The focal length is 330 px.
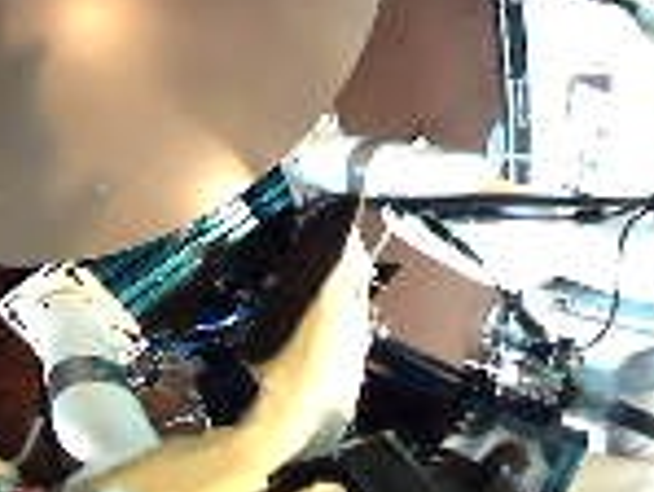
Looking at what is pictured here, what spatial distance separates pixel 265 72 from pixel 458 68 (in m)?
2.25

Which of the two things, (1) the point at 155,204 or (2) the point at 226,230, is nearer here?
(1) the point at 155,204

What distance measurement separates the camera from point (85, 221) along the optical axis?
1.025ft

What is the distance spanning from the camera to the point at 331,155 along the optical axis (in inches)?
19.39

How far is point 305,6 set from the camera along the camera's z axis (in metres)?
0.36

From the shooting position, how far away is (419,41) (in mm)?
1672

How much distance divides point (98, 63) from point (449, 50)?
2299mm

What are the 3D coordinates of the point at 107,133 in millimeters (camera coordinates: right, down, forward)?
(-223, -92, 292)

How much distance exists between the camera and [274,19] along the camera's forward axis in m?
0.35

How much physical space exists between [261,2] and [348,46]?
0.534 ft

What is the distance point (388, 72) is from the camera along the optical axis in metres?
1.59

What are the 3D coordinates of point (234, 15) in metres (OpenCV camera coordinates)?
(-0.117, -0.252, 0.315)

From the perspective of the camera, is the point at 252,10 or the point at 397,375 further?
the point at 397,375

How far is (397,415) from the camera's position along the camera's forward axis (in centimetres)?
75.3

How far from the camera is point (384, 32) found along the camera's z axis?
1.46 metres

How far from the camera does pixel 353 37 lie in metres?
0.43

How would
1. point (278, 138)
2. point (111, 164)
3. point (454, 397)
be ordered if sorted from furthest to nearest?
point (454, 397) → point (278, 138) → point (111, 164)

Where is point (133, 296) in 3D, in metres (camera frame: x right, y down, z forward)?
(-0.267, 0.086, 0.454)

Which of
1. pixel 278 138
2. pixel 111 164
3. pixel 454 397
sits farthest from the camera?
pixel 454 397

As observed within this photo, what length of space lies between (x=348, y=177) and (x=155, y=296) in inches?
12.95

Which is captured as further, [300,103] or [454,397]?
[454,397]

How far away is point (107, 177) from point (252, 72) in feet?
0.67

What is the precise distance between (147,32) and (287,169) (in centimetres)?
31.2
